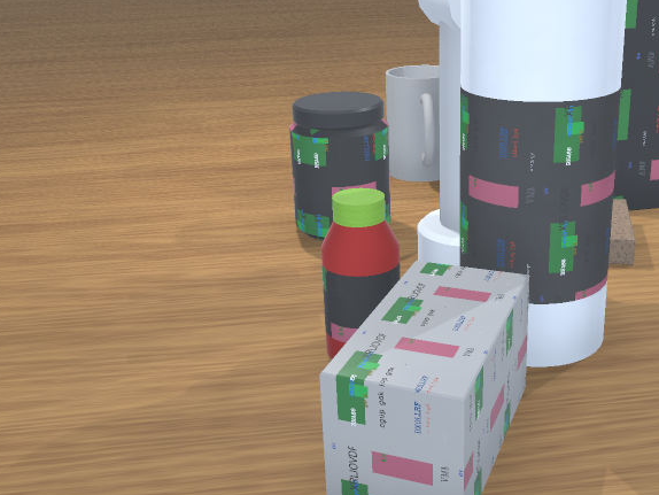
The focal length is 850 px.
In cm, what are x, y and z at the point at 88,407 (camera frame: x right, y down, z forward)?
(-13.1, 8.7, 47.7)

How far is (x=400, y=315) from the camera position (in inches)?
16.08

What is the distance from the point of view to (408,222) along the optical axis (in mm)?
715

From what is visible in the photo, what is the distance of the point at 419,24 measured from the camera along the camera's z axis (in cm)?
180.3

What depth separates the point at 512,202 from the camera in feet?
1.500

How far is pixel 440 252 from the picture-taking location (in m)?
0.591

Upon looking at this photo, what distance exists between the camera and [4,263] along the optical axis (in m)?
0.674

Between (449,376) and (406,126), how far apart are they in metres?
0.472

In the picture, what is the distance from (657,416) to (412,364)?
6.17 inches

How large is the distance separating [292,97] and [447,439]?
2.926 feet

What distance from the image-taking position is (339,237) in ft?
1.575

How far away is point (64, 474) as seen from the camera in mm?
423

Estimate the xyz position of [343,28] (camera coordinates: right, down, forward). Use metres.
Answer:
(0.030, -0.466, 1.799)

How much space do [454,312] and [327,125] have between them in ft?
0.894

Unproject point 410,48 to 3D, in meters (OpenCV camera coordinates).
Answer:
(0.146, -0.358, 1.522)

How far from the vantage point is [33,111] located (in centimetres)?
116.8
